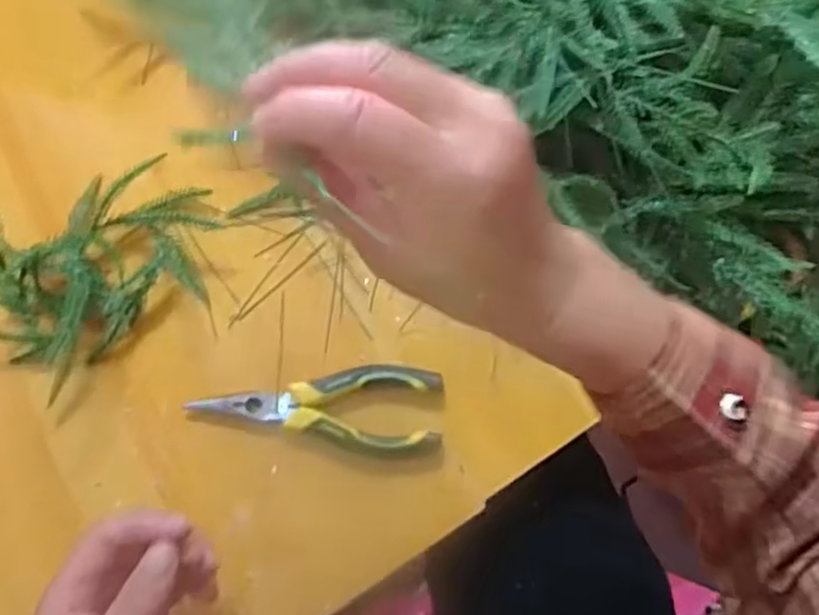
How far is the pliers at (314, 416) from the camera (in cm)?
45.6
